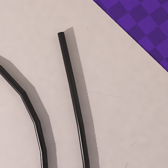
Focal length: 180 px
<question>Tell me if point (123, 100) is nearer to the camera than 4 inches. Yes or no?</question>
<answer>No</answer>
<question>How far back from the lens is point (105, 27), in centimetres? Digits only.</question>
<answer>18.4</answer>
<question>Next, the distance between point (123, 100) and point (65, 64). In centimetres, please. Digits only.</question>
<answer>6.7</answer>
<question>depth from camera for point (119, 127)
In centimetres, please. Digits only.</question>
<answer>18.0</answer>
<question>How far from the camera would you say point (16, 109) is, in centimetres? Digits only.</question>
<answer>19.1</answer>
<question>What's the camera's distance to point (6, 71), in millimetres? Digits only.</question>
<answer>188</answer>
